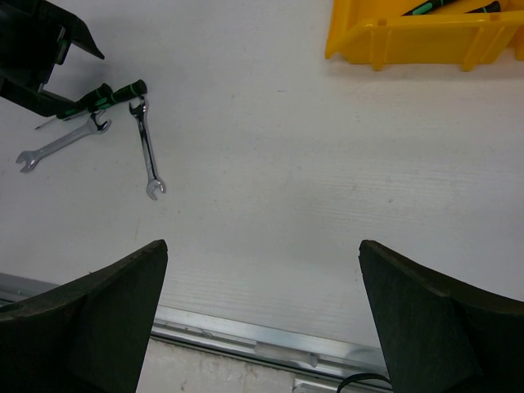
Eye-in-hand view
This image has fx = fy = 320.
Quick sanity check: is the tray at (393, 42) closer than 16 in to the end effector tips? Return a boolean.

True

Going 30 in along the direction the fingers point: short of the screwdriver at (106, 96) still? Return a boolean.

False

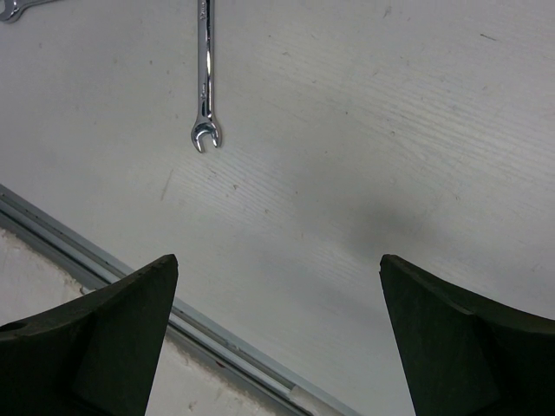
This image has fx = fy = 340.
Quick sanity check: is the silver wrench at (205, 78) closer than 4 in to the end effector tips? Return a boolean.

False

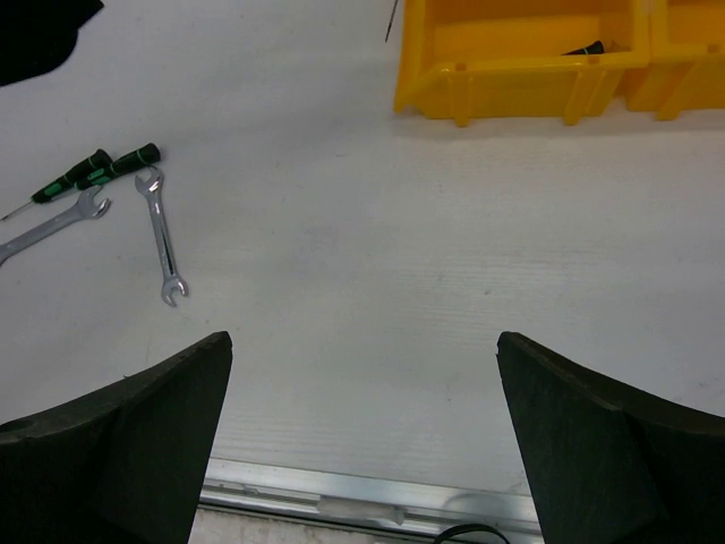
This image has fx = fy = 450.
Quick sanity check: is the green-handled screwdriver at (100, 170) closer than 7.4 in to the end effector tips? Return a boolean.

False

